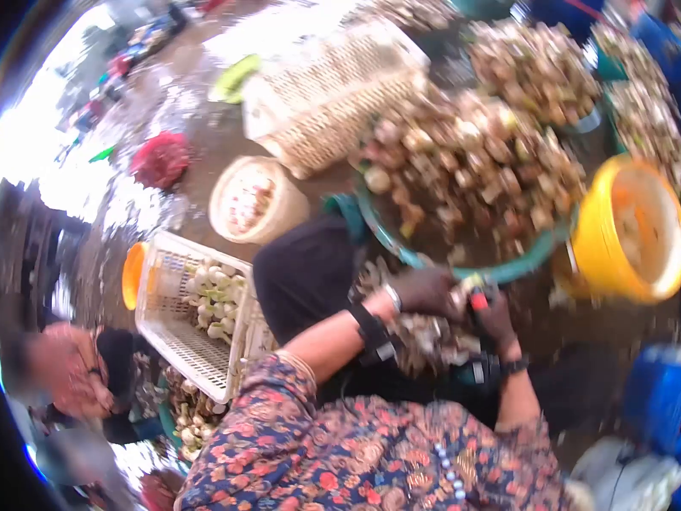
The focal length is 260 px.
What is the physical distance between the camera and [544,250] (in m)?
0.489

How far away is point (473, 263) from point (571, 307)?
14.33 inches

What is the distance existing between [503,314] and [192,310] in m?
1.125

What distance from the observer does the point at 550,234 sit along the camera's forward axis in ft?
1.579

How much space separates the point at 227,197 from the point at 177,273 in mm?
387

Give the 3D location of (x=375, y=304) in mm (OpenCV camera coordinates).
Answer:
(47, 68, 361)

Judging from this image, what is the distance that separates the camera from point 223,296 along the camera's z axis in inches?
35.30

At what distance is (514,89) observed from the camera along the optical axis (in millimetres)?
504

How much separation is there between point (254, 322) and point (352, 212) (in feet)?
1.181

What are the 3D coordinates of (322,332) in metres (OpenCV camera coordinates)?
(-0.025, 0.099, 0.331)

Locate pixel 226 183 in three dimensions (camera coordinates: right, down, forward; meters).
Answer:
(-0.359, -0.218, 0.738)

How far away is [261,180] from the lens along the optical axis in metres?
0.862

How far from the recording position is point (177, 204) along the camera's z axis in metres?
1.296

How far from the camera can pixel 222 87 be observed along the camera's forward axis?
1.116m

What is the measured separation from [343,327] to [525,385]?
0.972 ft

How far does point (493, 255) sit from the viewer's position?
0.542m

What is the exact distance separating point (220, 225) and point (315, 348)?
1.806ft

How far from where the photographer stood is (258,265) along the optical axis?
1.436 feet
